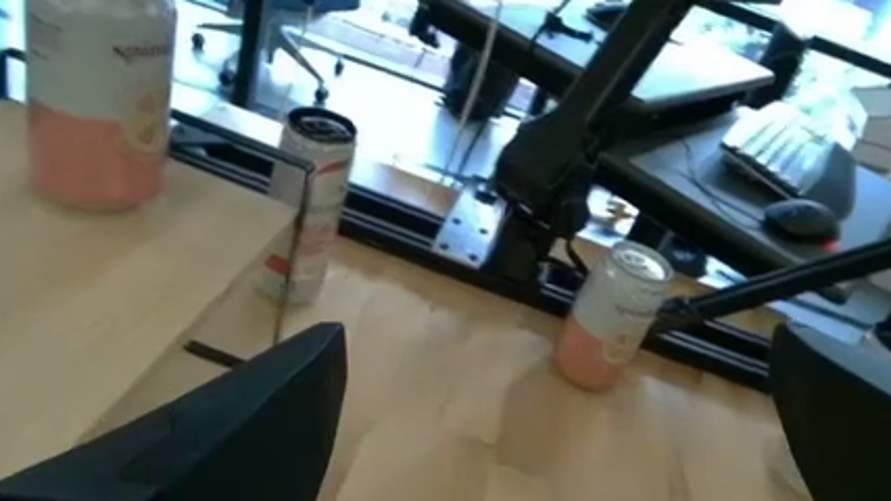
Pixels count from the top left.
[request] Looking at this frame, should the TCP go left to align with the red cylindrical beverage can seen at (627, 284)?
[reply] No
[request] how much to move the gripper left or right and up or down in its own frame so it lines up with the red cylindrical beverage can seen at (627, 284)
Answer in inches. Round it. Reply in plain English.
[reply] You'd move 4 in to the right and 7 in down.
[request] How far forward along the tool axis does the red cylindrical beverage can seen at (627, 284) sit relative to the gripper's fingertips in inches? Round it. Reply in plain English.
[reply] Around 16 in to go.
